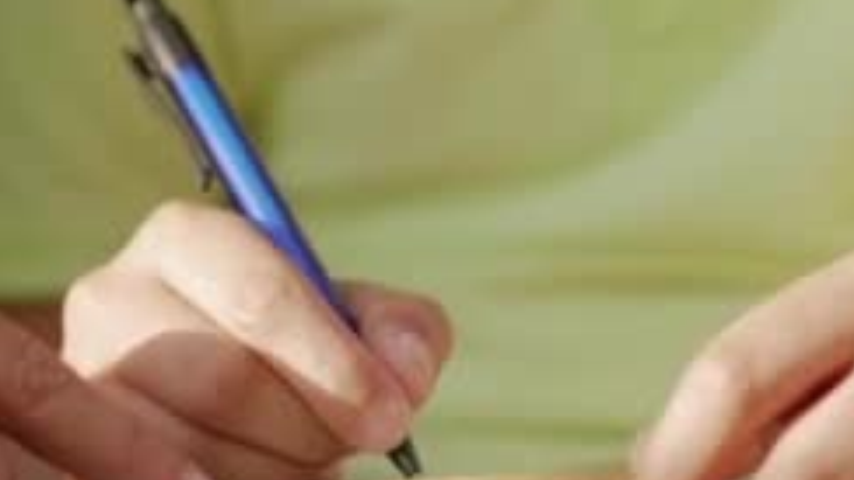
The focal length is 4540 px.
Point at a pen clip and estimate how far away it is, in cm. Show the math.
Position in the image: (169, 113)
Opposite edges: (127, 47), (211, 183)
Span in pixels = √((211 − 127)² + (183 − 47)²) = 160 px
Physical span ≈ 3.6 cm
Distance = focal length × physical span / span in pixels = 4540 × 3.6 / 160 = 102.2 cm
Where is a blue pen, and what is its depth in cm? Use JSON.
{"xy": [218, 138], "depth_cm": 98.4}
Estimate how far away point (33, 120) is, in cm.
110.0
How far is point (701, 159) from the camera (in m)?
1.106
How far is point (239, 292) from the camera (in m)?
0.952
